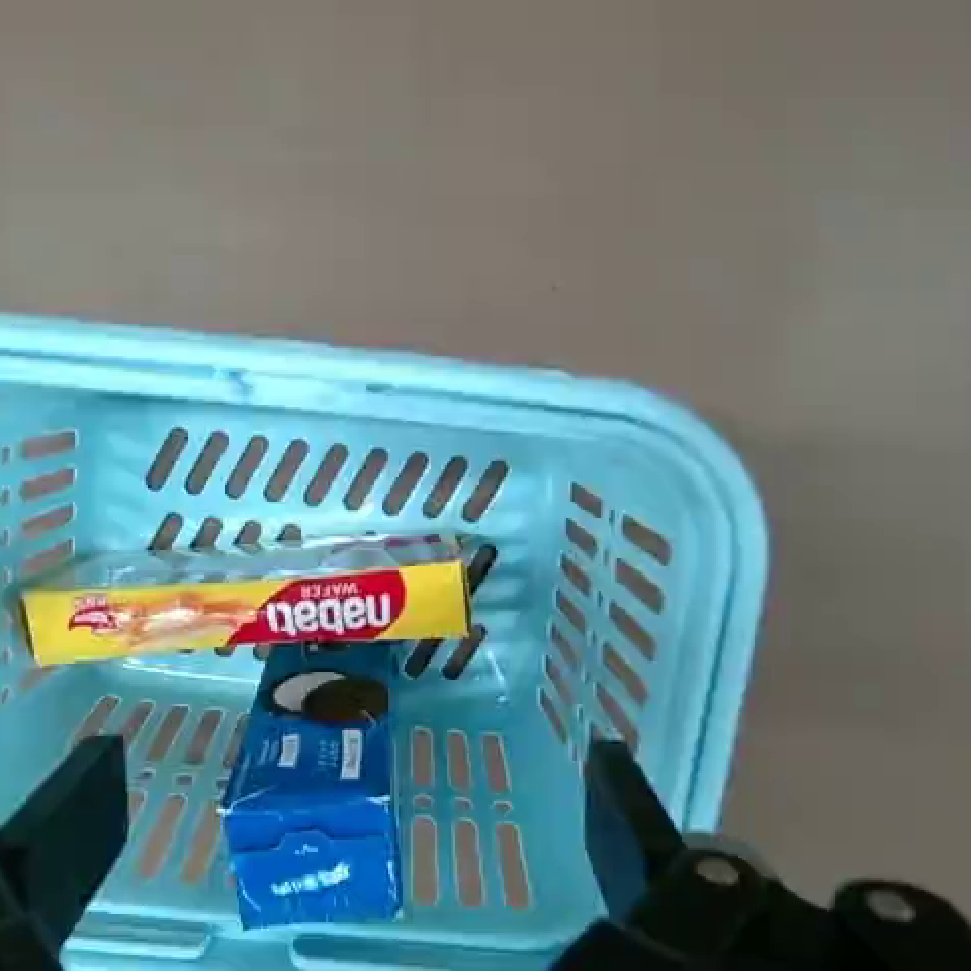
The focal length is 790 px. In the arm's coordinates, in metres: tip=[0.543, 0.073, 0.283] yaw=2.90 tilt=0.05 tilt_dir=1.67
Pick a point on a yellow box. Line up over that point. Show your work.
Yellow box: pixel (245, 611)
Going straight down, the gripper lands at: (387, 501)
Gap right in the picture ~ -0.060 m
Gap up in the picture ~ -0.031 m
Picture right, in the arm's axes = (cos(yaw), sin(yaw)) = (cos(2.90), sin(2.90)) = (-0.971, 0.239)
Picture up, in the arm's axes = (-sin(yaw), cos(yaw)) = (-0.239, -0.971)
Move = gap right * picture right + gap up * picture up = -0.060 * (-0.971, 0.239) + (-0.031) * (-0.239, -0.971) = (0.066, 0.016) m
New position = tip + move = (0.543, 0.073) + (0.066, 0.016) = (0.609, 0.089) m
Distance to move = sqrt(0.066**2 + 0.016**2) = 0.068 m
Lined up already (within 0.02 m)? 0.068 >= 0.02, so no
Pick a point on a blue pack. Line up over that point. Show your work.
Blue pack: pixel (320, 779)
Going straight down, the gripper lands at: (387, 501)
Gap right in the picture ~ -0.022 m
Gap up in the picture ~ -0.075 m
Picture right, in the arm's axes = (cos(yaw), sin(yaw)) = (cos(2.90), sin(2.90)) = (-0.971, 0.239)
Picture up, in the arm's axes = (-sin(yaw), cos(yaw)) = (-0.239, -0.971)
Move = gap right * picture right + gap up * picture up = -0.022 * (-0.971, 0.239) + (-0.075) * (-0.239, -0.971) = (0.039, 0.068) m
New position = tip + move = (0.543, 0.073) + (0.039, 0.068) = (0.582, 0.141) m
Distance to move = sqrt(0.039**2 + 0.068**2) = 0.078 m
Lined up already (within 0.02 m)? 0.078 >= 0.02, so no
